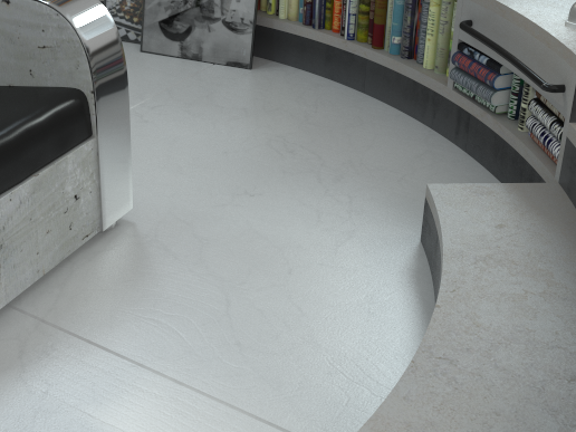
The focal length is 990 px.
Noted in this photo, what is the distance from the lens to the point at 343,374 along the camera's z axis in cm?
222

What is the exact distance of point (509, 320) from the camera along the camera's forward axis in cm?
213

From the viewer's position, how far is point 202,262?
259cm

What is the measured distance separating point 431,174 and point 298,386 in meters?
1.12

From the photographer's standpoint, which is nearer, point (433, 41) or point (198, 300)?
point (198, 300)

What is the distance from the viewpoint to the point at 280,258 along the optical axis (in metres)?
2.63

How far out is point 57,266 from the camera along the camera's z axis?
2538mm

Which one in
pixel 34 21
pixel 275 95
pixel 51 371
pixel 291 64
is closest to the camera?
pixel 51 371

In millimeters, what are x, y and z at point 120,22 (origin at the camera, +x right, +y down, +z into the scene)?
(-693, -799, 4015)

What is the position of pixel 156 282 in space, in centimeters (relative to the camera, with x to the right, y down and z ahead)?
(-33, 17, 250)

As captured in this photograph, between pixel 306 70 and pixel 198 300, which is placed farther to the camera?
pixel 306 70

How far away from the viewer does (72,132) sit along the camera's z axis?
241 cm

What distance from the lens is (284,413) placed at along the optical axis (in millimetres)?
2102

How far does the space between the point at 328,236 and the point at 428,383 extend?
0.85 m

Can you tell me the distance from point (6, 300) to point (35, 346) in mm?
148

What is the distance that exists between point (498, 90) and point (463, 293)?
3.29ft

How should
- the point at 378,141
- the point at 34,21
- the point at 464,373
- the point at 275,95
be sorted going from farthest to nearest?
the point at 275,95 → the point at 378,141 → the point at 34,21 → the point at 464,373

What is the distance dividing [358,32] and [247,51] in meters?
0.46

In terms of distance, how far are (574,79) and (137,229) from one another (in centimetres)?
120

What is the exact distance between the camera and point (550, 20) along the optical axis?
2782mm

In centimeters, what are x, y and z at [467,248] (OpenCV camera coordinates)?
(41, 7, 238)

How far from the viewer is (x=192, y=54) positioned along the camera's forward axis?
12.7 feet

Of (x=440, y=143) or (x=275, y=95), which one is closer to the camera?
(x=440, y=143)
